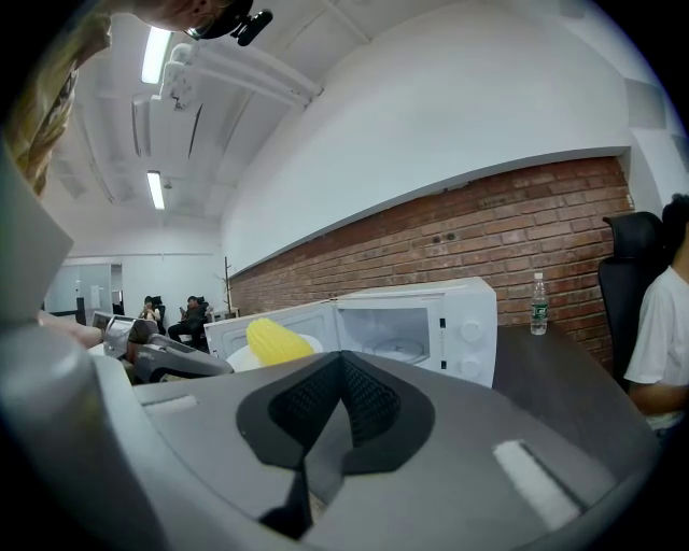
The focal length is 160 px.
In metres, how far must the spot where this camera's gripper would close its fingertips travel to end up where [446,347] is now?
0.303

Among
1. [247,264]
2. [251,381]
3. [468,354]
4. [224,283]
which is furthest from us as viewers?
[224,283]

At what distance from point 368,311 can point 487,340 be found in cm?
47.7

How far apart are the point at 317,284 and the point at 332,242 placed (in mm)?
371

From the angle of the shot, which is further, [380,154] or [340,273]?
[340,273]

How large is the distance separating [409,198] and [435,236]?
0.767 feet

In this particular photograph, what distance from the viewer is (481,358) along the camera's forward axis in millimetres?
234

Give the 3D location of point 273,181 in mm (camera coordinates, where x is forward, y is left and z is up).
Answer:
(1532, 765, 976)

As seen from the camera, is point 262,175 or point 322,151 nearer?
point 322,151

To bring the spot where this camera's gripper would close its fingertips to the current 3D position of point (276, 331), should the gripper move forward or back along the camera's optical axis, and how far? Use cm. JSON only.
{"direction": "forward", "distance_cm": 8.8}

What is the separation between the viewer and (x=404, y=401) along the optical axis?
5.4 cm

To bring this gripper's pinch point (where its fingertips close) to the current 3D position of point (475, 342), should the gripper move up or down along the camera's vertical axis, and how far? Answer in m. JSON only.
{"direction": "down", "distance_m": 0.080}

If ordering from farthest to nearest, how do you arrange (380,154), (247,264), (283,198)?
(247,264) → (283,198) → (380,154)

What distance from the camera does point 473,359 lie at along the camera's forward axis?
244 mm

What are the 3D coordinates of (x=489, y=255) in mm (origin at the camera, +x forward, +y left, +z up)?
(587, -646, 74)

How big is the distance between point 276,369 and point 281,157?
1.959 m

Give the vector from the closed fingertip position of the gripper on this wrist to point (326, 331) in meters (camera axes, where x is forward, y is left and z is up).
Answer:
(0.377, 0.050, -0.132)

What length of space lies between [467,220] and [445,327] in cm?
60.3

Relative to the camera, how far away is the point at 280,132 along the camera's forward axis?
4.876ft

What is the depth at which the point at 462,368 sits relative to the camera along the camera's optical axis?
0.256 metres

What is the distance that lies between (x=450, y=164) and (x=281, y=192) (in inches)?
55.56

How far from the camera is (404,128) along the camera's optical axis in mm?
663

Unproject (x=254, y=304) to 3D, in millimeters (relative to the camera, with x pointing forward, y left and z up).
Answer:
(2276, 1386, -489)

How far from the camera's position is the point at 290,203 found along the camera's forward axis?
132.7 cm

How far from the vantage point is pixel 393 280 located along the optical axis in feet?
2.920

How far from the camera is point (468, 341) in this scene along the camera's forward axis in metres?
0.249
